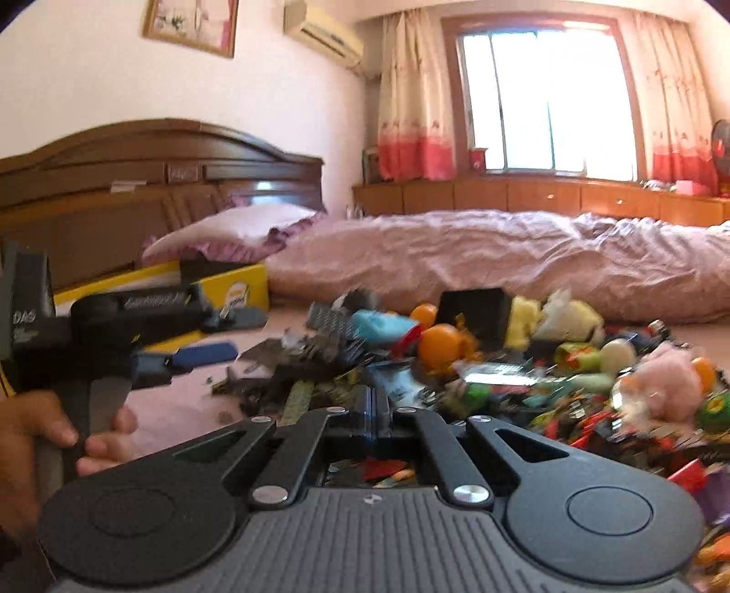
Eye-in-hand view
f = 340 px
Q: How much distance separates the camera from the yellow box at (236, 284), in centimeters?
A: Approx. 55.7cm
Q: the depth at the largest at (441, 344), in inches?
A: Approx. 12.0in
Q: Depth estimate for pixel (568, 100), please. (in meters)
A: Approx. 2.056m
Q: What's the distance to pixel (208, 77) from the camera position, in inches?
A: Approx. 48.6in
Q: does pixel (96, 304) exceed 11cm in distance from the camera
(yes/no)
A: Yes
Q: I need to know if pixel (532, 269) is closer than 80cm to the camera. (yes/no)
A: Yes
